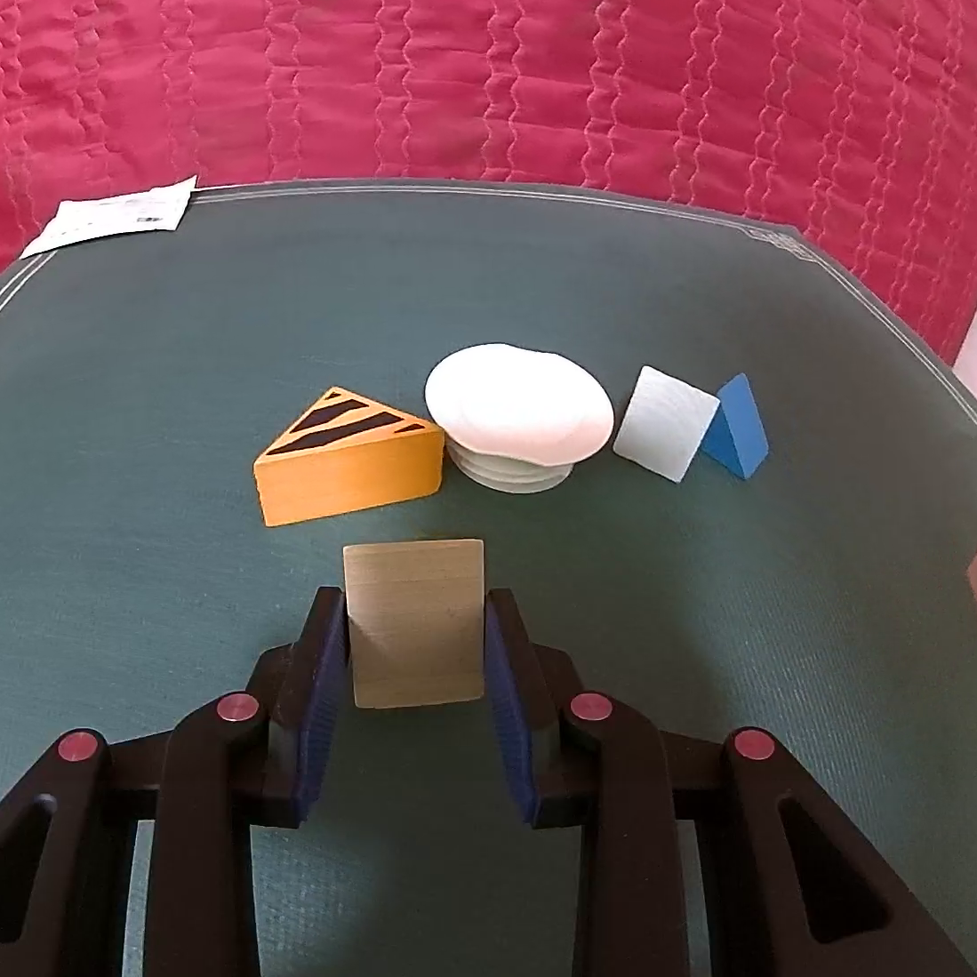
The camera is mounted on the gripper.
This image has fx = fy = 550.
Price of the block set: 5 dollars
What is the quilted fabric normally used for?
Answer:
Quilted fabric like this is normally used as a cover for a bed.
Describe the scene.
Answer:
A black gripper is above a dark green surface, with a tan block between its jaws. Beyond it are an orange striped wedge, a white rounded object, a pale block and a blue triangular block. Red quilted fabric fills the background, and a white slip of paper lies at the left edge of the surface.
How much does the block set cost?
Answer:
The block set costs 5 dollars.
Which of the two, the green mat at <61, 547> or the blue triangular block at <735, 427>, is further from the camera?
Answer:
the blue triangular block
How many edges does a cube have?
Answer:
Twelve edges
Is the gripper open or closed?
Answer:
Partly open, around a block
